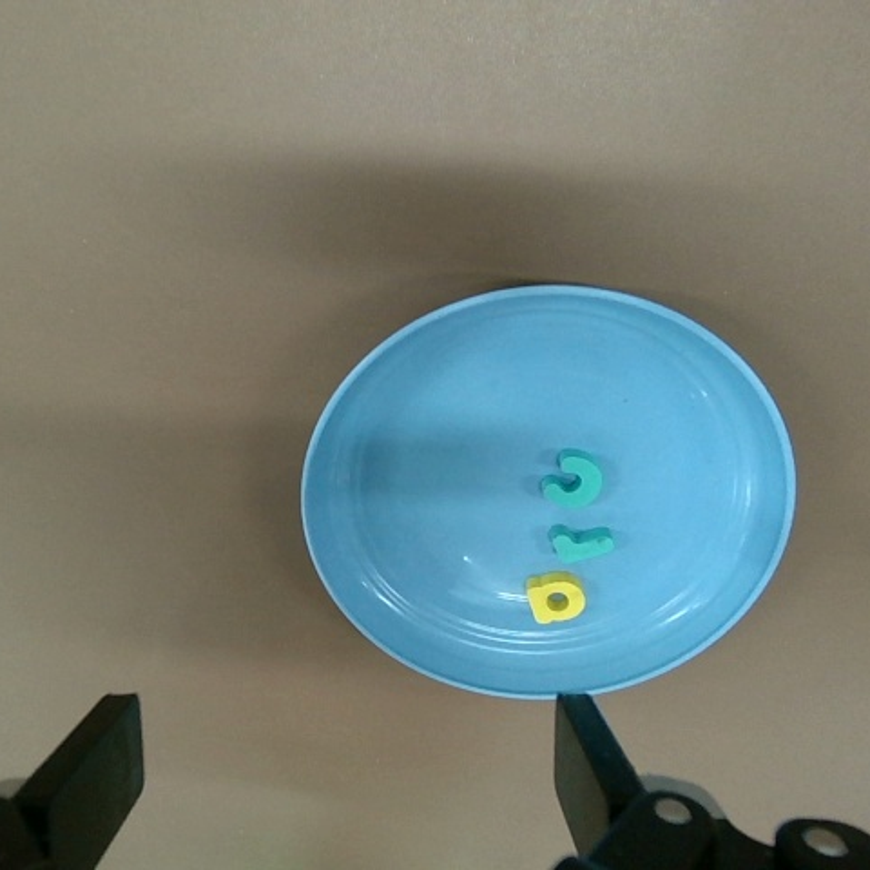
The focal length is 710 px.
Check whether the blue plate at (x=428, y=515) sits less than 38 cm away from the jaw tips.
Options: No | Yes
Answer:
Yes
